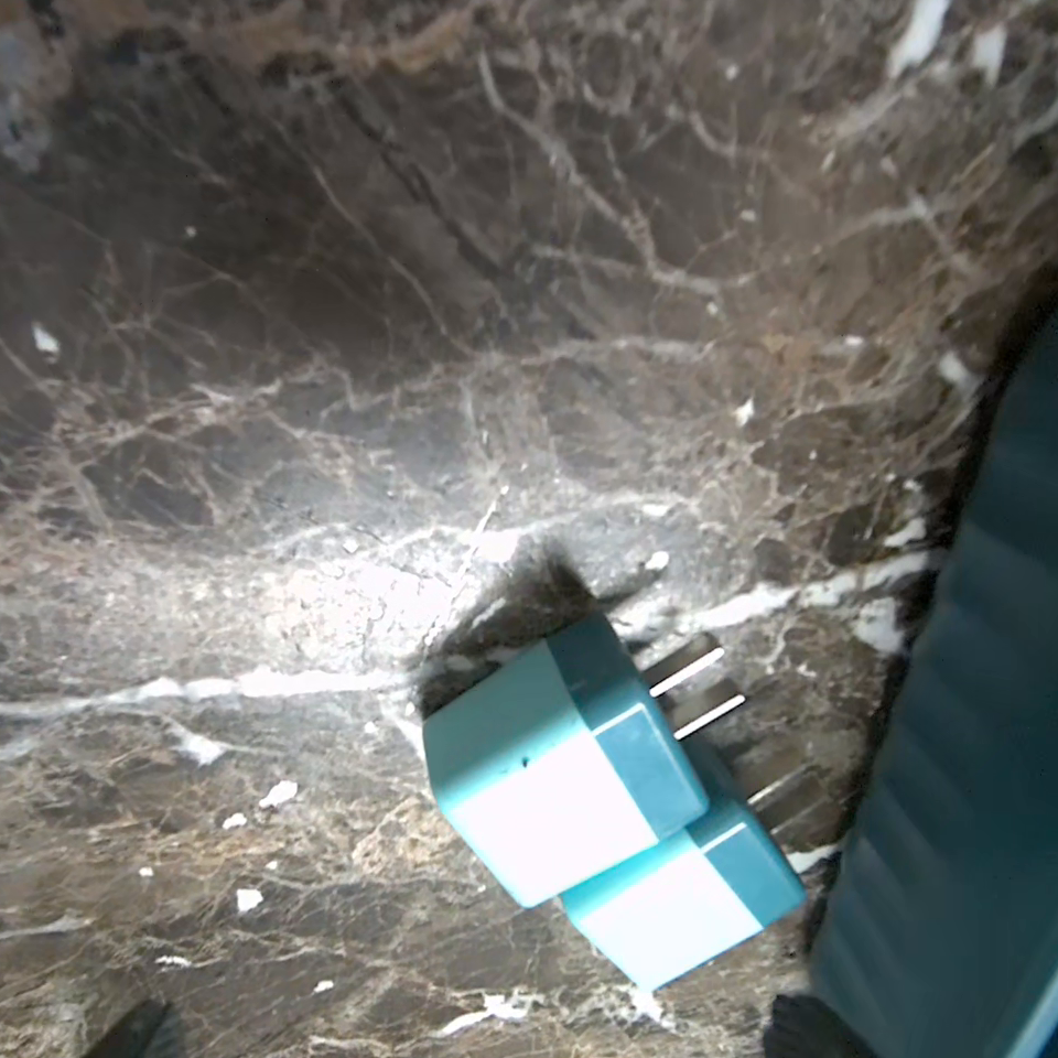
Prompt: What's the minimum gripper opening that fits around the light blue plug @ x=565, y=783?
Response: 43 mm wide.

